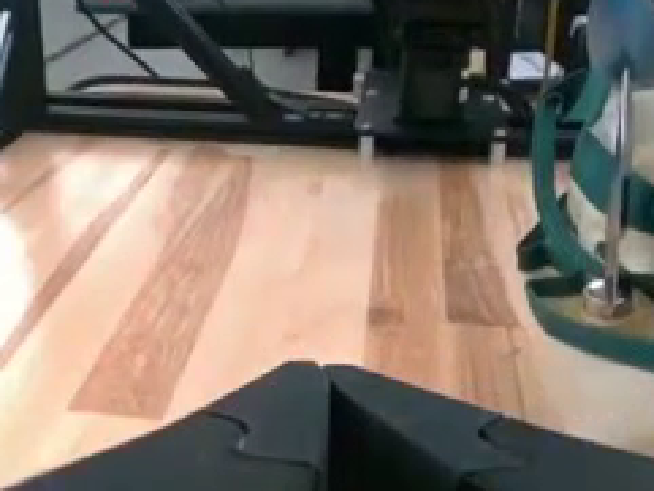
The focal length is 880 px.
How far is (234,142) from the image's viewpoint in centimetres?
76.6

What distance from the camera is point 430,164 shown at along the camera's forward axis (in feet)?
2.400

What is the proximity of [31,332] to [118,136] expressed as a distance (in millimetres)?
342

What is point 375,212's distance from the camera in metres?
0.635

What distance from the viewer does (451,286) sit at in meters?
0.537

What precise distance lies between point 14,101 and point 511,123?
43.3cm

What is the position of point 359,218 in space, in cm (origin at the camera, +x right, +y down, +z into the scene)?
(2.1, -1.9, 62.3)

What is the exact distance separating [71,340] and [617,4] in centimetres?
30.6

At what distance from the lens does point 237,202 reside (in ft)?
2.104

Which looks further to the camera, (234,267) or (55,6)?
(55,6)

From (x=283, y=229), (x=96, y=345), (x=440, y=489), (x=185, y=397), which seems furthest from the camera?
(x=283, y=229)

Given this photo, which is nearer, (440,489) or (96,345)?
(440,489)

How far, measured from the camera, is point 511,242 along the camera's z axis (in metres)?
0.595

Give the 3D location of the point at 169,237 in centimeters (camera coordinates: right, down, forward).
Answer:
(-10.6, -0.5, 58.1)

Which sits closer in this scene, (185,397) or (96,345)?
(185,397)

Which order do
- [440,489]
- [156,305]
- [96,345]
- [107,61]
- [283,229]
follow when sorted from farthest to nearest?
[107,61] → [283,229] → [156,305] → [96,345] → [440,489]

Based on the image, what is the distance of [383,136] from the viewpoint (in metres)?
0.746

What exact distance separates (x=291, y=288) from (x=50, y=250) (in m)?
0.162

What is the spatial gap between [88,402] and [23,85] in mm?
443

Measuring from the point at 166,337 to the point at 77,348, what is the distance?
0.047m

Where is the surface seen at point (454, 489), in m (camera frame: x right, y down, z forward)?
(0.010, 0.019, 0.071)

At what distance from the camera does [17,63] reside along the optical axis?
2.467 ft

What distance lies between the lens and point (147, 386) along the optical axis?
1.390 ft
